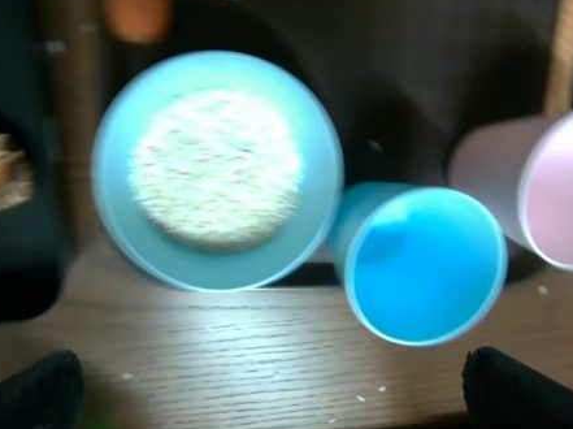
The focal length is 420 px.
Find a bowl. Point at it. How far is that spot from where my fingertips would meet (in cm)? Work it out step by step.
Where the fingertips would meet: pixel (270, 371), depth ≈ 9.5 cm
Bowl: pixel (217, 170), depth ≈ 24.3 cm
Ahead = object depth − fingertip depth = 24.3 − 9.5 = 14.8 cm
Right of the fingertips ≈ -3.2 cm
Down from the fingertips ≈ -6.3 cm
Straight-line distance = √(ahead² + right² + down²) = √(14.8² + (-3.2)² + (-6.3)²) = 16.4 cm
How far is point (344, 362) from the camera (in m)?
0.300
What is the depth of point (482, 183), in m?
0.226
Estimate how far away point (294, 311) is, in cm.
28.5
